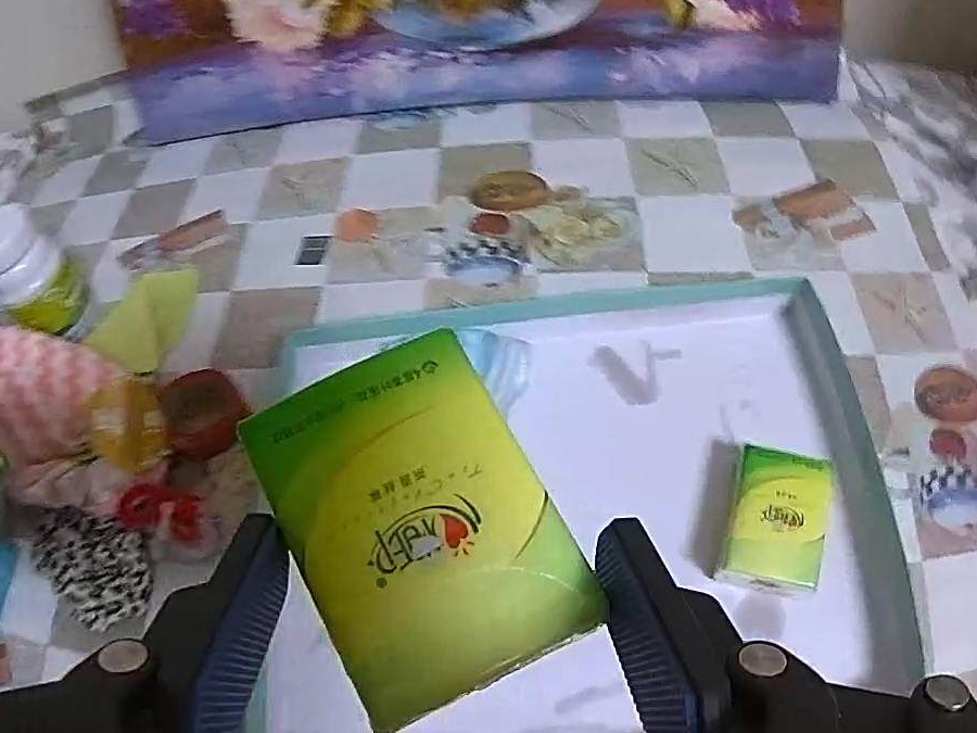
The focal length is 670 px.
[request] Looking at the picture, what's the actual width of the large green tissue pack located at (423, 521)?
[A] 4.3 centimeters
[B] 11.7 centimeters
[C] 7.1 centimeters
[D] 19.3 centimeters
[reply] A
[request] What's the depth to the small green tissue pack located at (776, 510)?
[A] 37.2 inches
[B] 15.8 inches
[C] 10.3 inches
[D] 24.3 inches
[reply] C
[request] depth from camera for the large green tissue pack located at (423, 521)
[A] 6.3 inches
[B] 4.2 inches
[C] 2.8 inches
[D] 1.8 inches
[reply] B
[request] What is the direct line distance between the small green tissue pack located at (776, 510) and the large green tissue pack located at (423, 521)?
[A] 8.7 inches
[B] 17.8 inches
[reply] A
